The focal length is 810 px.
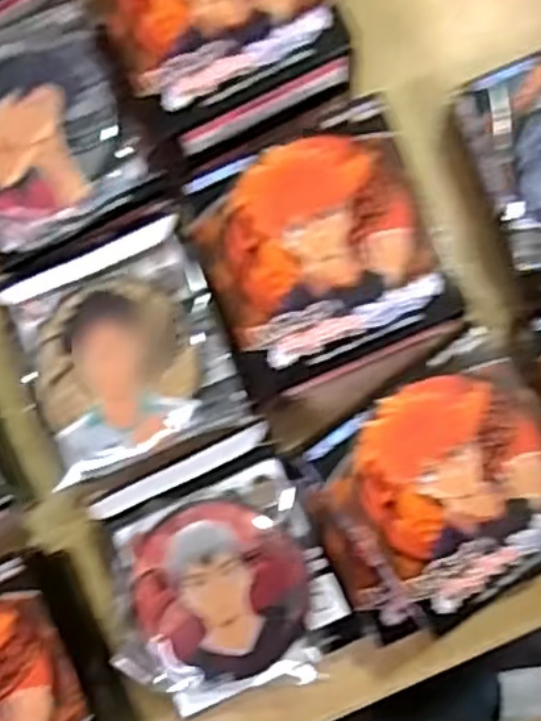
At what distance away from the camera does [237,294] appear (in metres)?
0.248

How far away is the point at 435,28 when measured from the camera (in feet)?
0.991

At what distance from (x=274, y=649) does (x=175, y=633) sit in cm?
3.1

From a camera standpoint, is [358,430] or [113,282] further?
[113,282]

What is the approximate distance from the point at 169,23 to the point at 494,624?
0.218m

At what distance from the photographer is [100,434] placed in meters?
0.258

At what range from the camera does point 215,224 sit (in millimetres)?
253

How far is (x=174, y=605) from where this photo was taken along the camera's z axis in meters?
0.241

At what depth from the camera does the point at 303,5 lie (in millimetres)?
265

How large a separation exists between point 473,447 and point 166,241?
0.391ft

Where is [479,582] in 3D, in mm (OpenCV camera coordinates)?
(61, 65, 225)

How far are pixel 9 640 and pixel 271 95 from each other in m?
0.184

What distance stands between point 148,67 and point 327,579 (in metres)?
0.165

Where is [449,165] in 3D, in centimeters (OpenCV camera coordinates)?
(6.2, -6.4, 29.2)

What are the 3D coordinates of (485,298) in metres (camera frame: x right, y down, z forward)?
(0.074, -0.019, 0.284)

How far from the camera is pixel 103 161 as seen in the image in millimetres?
276

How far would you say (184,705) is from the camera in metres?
0.252

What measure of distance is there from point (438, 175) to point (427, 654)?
16.4 centimetres

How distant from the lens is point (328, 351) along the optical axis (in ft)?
0.799
